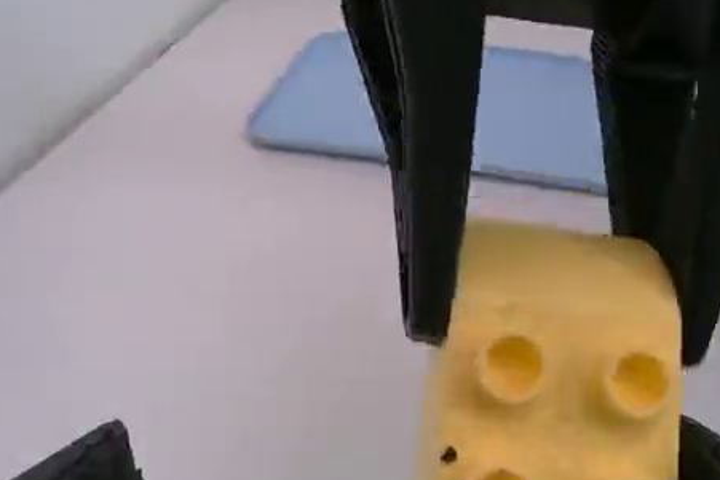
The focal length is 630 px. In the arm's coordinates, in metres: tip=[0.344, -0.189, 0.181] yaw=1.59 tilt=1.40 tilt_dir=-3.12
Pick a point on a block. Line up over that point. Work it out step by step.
Block: pixel (549, 421)
Going straight down, the gripper lands at: (395, 453)
Gap right in the image ≈ 0.019 m
Gap up in the image ≈ -0.008 m (measured in the arm's xy plane; from this camera angle, the point appears above the landing spot)
Image right, in the arm's axes = (cos(yaw), sin(yaw)) = (cos(1.59), sin(1.59)) = (-0.019, 1.000)
Image up, in the arm's axes = (-sin(yaw), cos(yaw)) = (-1.000, -0.019)
Move = gap right × image right + gap up × image up = 0.019 × (-0.019, 1.000) + (-0.008) × (-1.000, -0.019) = (0.008, 0.019) m
New position = tip + move = (0.344, -0.189) + (0.008, 0.019) = (0.352, -0.170) m
Length of the move = √(0.008² + 0.019²) = 0.021 m
Lined up before moving (within 0.02 m)? 0.021 ≥ 0.02, so no
